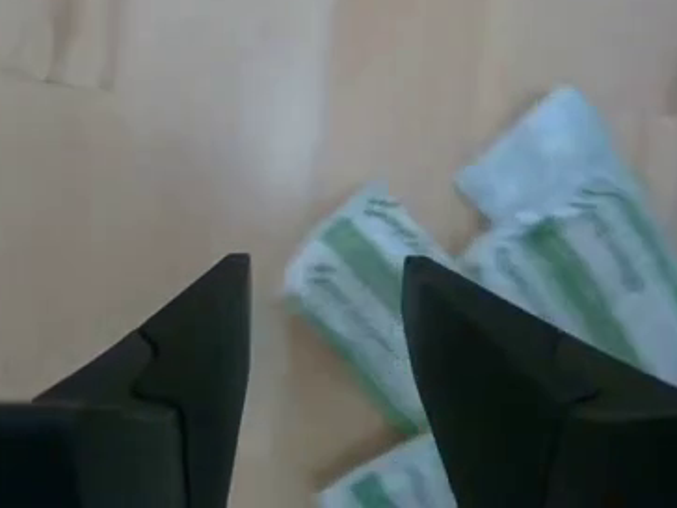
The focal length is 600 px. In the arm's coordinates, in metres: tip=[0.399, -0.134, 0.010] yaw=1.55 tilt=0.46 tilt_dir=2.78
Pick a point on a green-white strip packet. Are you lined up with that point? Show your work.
Green-white strip packet: at (346, 265)
Spot straight below the gripper: (292, 263)
Error right in the image ≈ 0.013 m
Error up in the image ≈ -0.001 m
Image right, in the arm's axes = (cos(yaw), sin(yaw)) = (cos(1.55), sin(1.55)) = (0.021, 1.000)
Image up, in the arm's axes = (-sin(yaw), cos(yaw)) = (-1.000, 0.021)
Move = error right * image right + error up * image up = 0.013 * (0.021, 1.000) + (-0.001) * (-1.000, 0.021) = (0.001, 0.013) m
Goal = tip + move = (0.399, -0.134) + (0.001, 0.013) = (0.400, -0.121) m
Length of the move = sqrt(0.001^2 + 0.013^2) = 0.013 m
Lined up (within 0.02 m)? 0.013 < 0.02, so yes
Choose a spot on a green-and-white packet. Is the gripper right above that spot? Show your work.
Green-and-white packet: at (573, 255)
Spot straight below the gripper: (292, 263)
Error right in the image ≈ 0.076 m
Error up in the image ≈ 0.001 m
Image right, in the arm's axes = (cos(yaw), sin(yaw)) = (cos(1.55), sin(1.55)) = (0.021, 1.000)
Image up, in the arm's axes = (-sin(yaw), cos(yaw)) = (-1.000, 0.021)
Move = error right * image right + error up * image up = 0.076 * (0.021, 1.000) + 0.001 * (-1.000, 0.021) = (0.001, 0.076) m
Goal = tip + move = (0.399, -0.134) + (0.001, 0.076) = (0.400, -0.058) m
Length of the move = sqrt(0.001^2 + 0.076^2) = 0.076 m
Lined up (within 0.02 m)? 0.076 >= 0.02, so no
